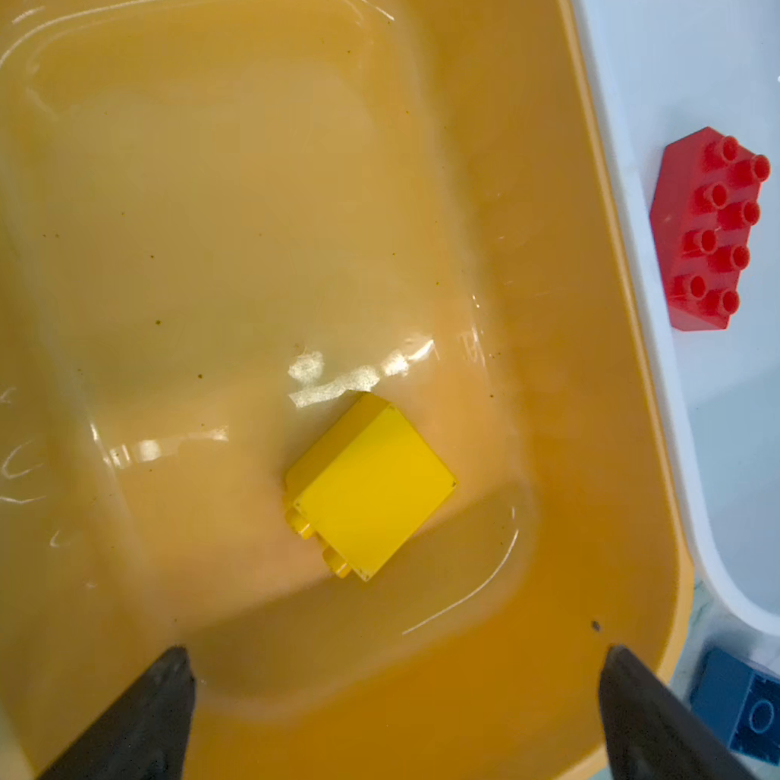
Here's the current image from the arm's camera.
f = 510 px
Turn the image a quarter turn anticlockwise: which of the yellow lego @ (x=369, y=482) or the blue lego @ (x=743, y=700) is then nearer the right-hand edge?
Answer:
The blue lego
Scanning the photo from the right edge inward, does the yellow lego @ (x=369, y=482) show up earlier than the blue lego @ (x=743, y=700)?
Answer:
No
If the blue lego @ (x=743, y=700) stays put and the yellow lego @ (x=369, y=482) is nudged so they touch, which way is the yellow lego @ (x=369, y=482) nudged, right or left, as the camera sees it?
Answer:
Right
